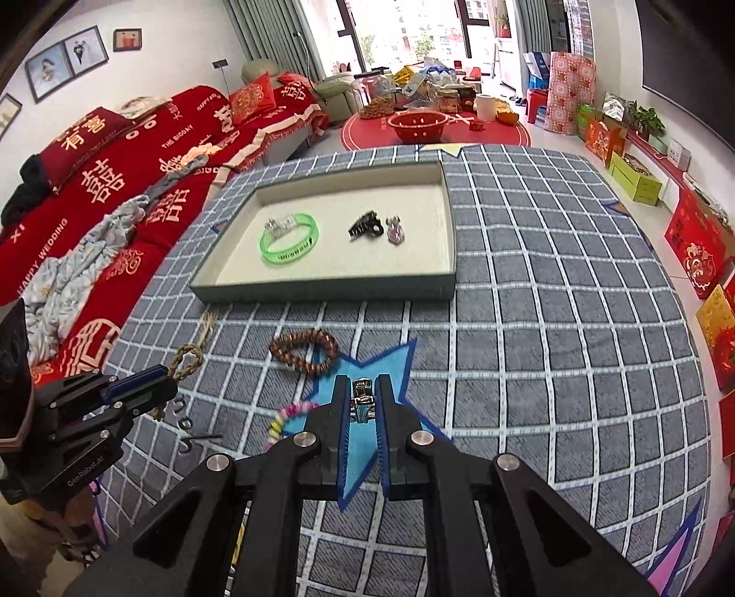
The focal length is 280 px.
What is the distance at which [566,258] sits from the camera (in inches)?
9.13

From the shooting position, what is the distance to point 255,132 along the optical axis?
131.9 centimetres

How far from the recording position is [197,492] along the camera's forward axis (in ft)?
0.162

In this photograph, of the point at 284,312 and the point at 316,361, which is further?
the point at 284,312

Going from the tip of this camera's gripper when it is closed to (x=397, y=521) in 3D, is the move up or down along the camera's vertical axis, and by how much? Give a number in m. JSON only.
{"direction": "down", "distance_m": 0.099}

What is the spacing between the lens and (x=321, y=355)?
23.6cm

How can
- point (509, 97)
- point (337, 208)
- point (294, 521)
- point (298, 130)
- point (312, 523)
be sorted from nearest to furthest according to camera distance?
point (294, 521), point (312, 523), point (337, 208), point (298, 130), point (509, 97)

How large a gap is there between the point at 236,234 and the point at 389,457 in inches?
15.10

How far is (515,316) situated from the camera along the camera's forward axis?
0.212 meters

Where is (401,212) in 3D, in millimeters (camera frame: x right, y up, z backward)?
(50, 121, -322)

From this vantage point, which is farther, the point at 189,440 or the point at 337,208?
the point at 337,208

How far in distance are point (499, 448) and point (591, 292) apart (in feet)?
0.574

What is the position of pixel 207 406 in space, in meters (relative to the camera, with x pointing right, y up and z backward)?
(-0.143, -0.087, -0.229)

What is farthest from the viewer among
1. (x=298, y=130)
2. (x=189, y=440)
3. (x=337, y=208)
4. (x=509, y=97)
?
(x=509, y=97)

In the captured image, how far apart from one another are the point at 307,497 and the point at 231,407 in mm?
193

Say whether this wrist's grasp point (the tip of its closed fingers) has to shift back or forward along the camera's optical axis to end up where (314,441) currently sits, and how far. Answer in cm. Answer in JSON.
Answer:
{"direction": "back", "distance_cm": 5.5}

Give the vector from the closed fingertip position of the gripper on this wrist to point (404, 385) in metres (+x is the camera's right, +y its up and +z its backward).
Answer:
(0.032, -0.017, -0.074)

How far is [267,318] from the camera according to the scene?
0.903 feet

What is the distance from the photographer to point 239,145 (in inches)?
48.27

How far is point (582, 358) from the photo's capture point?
174mm

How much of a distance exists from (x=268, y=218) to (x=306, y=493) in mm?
398

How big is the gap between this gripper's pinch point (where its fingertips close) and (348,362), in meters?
0.097

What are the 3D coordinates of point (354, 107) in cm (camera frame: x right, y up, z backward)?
(-4.7, 182.9, -201.7)

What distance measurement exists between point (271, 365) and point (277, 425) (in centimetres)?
5.8

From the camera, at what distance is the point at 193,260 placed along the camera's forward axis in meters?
0.393

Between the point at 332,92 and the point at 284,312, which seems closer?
the point at 284,312

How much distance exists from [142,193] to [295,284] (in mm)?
1525
